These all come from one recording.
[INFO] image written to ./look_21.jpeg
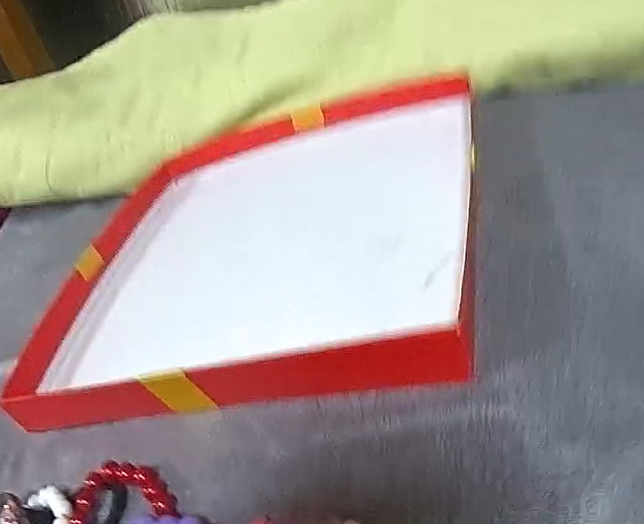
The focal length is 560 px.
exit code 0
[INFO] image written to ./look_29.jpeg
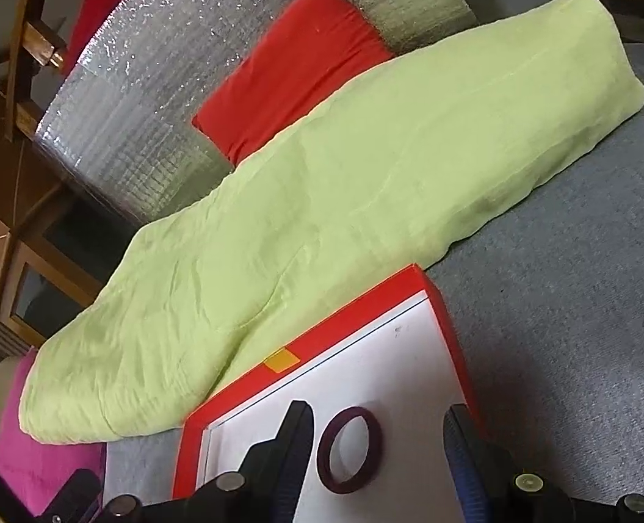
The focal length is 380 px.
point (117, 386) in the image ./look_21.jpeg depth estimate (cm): 24
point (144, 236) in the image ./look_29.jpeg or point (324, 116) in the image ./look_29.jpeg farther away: point (144, 236) in the image ./look_29.jpeg
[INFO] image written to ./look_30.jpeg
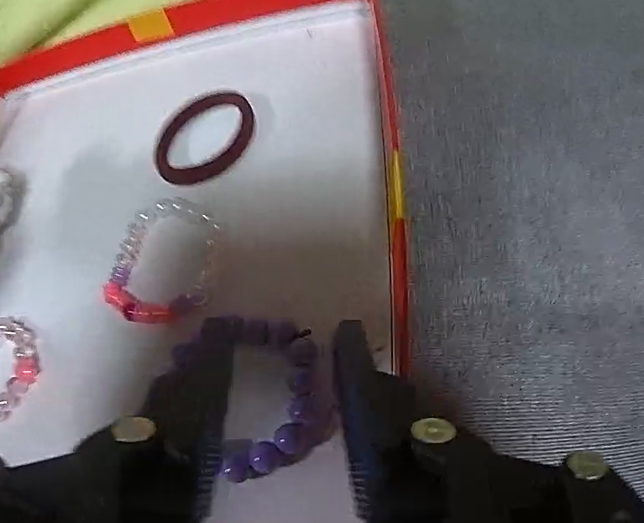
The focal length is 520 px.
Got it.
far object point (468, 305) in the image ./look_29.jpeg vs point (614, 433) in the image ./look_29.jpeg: point (468, 305) in the image ./look_29.jpeg
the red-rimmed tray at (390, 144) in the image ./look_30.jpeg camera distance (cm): 17
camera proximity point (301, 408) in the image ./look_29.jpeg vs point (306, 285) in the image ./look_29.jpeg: point (301, 408) in the image ./look_29.jpeg
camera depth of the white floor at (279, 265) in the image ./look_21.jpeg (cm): 31
